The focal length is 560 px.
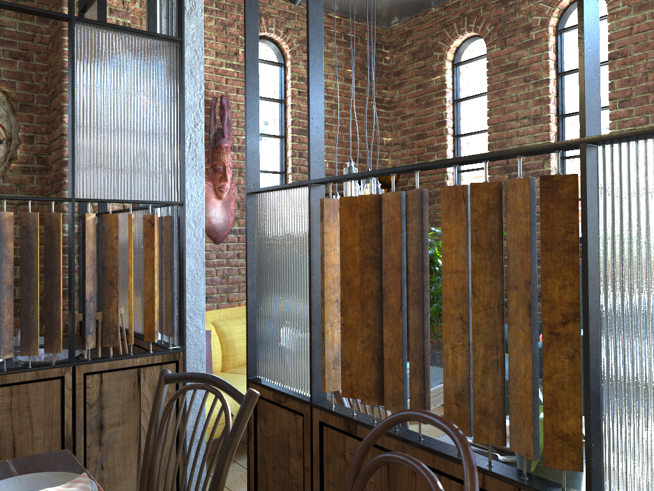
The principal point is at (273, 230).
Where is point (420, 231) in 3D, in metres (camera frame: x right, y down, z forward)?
(0.31, 0.00, 1.20)

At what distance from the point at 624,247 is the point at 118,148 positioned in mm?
1742

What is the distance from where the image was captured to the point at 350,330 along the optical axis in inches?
55.0

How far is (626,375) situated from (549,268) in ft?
0.65

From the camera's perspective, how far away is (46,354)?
2592 mm

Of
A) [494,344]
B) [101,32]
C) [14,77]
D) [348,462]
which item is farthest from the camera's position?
[14,77]

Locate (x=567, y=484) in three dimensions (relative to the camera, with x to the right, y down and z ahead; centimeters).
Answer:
(56, 48, 106)

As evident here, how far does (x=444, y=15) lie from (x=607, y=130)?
1.73 m

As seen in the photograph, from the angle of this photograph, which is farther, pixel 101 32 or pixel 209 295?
pixel 209 295

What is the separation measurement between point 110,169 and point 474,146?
140 inches

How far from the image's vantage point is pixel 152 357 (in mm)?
2193

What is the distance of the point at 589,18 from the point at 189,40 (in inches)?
77.8

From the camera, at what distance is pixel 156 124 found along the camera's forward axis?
2.24 m

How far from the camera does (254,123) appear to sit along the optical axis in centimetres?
181

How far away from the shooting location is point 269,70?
4819mm

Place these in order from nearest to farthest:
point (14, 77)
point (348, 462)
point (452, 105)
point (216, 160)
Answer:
point (348, 462) → point (14, 77) → point (216, 160) → point (452, 105)

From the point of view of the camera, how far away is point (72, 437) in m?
2.02

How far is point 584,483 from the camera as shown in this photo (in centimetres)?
124

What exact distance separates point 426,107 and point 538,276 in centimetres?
178

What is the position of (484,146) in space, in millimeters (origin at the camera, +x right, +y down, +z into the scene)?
(1757, -702, 4695)

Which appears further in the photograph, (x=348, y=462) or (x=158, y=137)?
(x=158, y=137)

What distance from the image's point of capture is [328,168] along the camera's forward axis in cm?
501

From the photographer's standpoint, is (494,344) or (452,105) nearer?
(494,344)
